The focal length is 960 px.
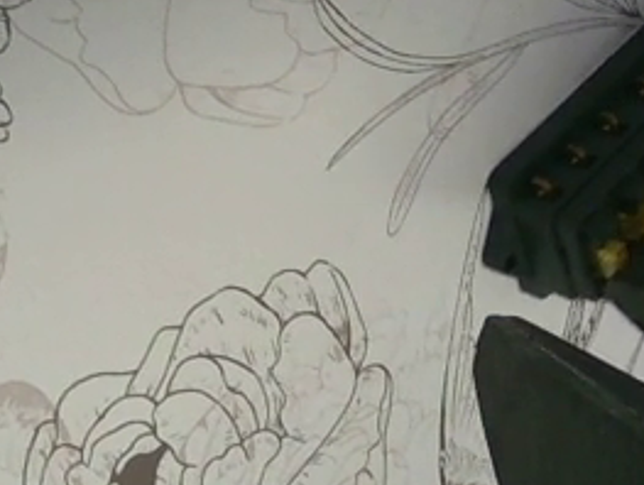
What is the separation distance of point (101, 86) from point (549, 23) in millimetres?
143

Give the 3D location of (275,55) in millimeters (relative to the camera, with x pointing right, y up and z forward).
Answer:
(-11, 43, 220)

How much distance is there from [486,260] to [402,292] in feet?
0.11

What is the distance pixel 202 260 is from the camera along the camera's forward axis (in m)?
0.23

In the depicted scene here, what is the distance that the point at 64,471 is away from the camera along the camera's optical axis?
0.729 ft

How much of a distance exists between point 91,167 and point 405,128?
0.09 metres

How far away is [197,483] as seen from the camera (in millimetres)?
253

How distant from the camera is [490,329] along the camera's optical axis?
0.15 m

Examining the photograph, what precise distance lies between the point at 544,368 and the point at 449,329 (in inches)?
6.92

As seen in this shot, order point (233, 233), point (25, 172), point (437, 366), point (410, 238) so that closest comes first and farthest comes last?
1. point (25, 172)
2. point (233, 233)
3. point (410, 238)
4. point (437, 366)

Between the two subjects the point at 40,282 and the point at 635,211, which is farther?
the point at 635,211

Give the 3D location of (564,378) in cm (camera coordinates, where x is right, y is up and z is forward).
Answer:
(2.9, -1.6, 11.9)

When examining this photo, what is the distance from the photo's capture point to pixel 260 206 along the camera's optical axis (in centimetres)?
23.3

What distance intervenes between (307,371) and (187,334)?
0.149 feet

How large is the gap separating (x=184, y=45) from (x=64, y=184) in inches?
1.55

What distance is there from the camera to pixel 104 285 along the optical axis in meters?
0.21

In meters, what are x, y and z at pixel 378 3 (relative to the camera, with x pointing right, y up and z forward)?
(0.013, 0.058, 0.235)

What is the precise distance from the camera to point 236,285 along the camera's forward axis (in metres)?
0.24

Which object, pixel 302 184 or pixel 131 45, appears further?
pixel 302 184

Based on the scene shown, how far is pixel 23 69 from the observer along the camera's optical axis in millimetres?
181

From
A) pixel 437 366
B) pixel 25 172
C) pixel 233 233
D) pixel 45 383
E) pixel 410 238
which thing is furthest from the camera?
pixel 437 366

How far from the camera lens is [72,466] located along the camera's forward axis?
22.3 cm
